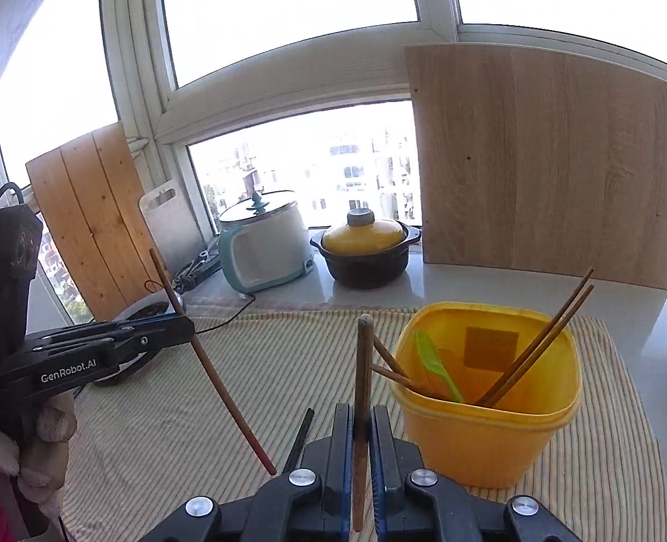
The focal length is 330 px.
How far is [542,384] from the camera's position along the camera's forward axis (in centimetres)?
24.1

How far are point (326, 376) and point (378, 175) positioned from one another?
0.459m

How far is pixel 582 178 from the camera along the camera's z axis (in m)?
0.431

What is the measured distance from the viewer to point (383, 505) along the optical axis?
0.062 metres

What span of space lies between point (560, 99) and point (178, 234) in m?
0.903

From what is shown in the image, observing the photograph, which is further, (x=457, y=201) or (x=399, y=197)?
(x=399, y=197)

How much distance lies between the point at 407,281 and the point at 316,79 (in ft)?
1.397

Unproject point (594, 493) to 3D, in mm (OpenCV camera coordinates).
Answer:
(256, 205, 190)

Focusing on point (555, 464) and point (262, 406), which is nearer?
point (555, 464)

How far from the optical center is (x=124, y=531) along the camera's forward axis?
23.7 cm

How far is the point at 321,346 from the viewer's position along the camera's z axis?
1.532 feet

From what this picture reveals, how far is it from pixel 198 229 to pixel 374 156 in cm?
52.4

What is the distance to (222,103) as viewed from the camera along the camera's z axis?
65.0 cm

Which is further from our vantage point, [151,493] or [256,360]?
[256,360]

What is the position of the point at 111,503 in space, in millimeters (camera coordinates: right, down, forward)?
(-294, 275, 271)

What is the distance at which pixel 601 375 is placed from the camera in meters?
0.304

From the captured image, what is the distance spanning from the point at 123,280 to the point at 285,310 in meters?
0.430

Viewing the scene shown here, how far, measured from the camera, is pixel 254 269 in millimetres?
615

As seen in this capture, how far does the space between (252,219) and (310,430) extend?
378 mm

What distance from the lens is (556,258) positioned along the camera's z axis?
514mm

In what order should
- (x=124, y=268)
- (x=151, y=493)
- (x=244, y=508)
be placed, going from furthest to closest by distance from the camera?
(x=124, y=268) > (x=151, y=493) > (x=244, y=508)

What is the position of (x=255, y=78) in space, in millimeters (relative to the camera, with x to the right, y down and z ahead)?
(-166, -411, 600)

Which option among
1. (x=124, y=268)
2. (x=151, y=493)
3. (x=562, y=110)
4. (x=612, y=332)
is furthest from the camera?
(x=124, y=268)
